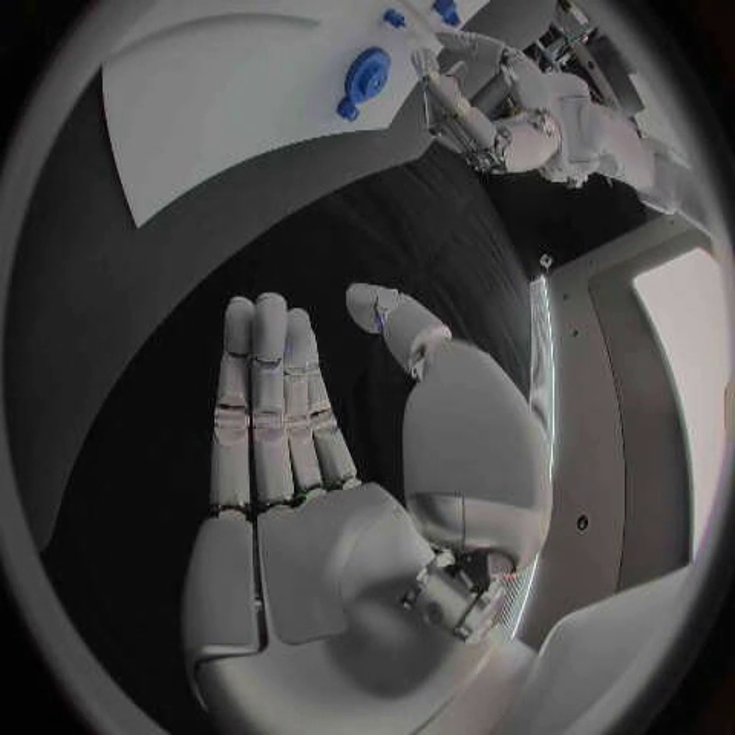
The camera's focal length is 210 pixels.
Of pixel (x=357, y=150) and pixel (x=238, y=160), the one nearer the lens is pixel (x=238, y=160).
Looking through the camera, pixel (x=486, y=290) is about 118.6 cm away.
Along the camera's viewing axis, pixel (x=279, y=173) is 20.4 cm out.
